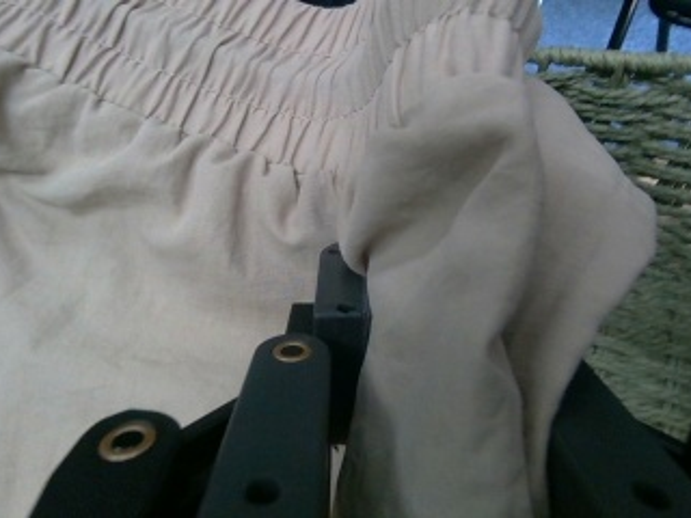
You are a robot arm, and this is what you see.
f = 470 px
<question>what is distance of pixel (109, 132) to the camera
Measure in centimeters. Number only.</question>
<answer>11.4</answer>
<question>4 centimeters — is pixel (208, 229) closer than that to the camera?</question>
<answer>no</answer>
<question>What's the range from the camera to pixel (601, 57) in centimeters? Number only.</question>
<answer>15.3</answer>
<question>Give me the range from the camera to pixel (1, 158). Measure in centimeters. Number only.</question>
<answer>11.0</answer>
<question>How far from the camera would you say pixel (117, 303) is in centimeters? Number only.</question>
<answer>10.8</answer>
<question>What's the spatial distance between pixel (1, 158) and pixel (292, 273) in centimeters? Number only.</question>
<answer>7.6</answer>
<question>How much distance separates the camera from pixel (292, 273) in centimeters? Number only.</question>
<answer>10.1</answer>
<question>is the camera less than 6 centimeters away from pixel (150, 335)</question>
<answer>no</answer>
